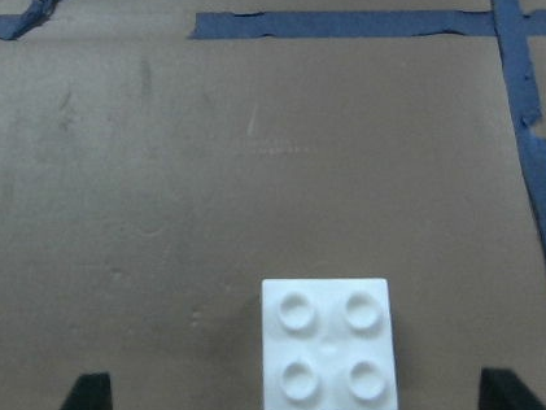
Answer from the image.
- In three-dimensional space, how far apart are pixel (175, 254) and pixel (91, 107)?
- 5.5cm
- Along the viewing direction, how far away is pixel (227, 235)?
- 17.5cm
- What's the z-distance of pixel (175, 254) from the camera?
- 17.3cm
- What's the camera depth reading for pixel (471, 241)?
- 17.7cm
